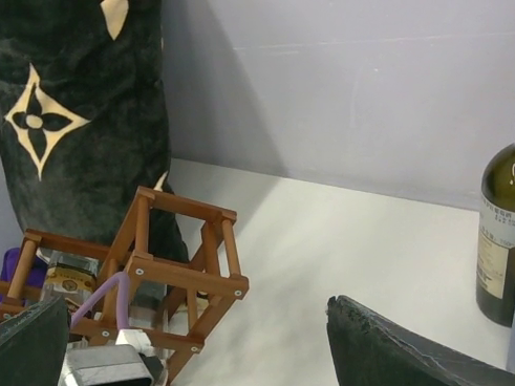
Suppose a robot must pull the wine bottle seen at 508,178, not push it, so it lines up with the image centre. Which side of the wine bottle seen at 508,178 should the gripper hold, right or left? Left
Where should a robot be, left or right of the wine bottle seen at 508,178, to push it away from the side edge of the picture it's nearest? Right
